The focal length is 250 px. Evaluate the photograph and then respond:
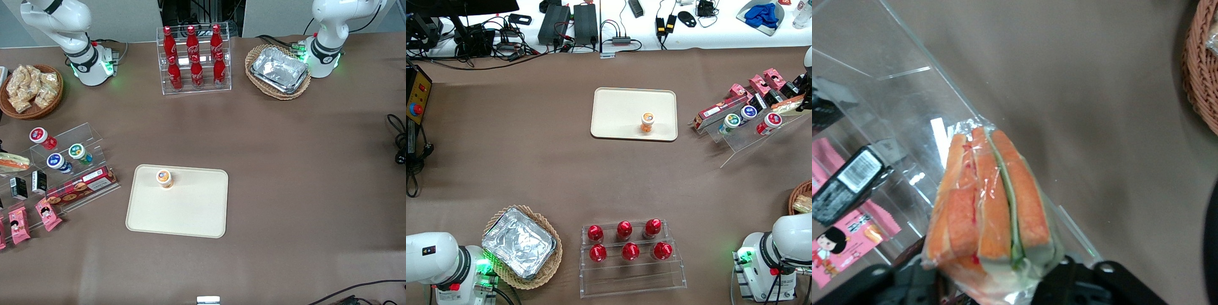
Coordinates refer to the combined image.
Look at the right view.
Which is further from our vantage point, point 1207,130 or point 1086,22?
point 1207,130

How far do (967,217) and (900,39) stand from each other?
15.5 centimetres

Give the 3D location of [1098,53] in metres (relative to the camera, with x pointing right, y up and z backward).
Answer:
(0.111, 0.136, -0.335)

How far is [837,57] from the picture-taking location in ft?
0.62

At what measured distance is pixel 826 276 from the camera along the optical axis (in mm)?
277

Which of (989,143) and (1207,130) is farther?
(1207,130)

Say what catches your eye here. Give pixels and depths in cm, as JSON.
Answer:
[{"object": "sandwich", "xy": [989, 203], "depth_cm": 11.6}]

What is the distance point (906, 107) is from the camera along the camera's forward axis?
7.88 inches

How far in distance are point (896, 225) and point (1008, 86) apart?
225 millimetres

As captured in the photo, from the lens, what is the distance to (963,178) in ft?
0.43

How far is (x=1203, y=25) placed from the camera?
285 mm

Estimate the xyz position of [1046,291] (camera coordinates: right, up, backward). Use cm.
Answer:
(1.0, -4.7, -8.3)

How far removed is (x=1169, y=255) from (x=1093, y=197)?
6.10 inches

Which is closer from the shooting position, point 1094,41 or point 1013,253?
point 1013,253

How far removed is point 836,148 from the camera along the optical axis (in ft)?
0.95

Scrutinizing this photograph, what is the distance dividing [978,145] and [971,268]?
72 mm

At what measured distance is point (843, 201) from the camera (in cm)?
19.5

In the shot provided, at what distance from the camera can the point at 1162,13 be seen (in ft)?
1.09
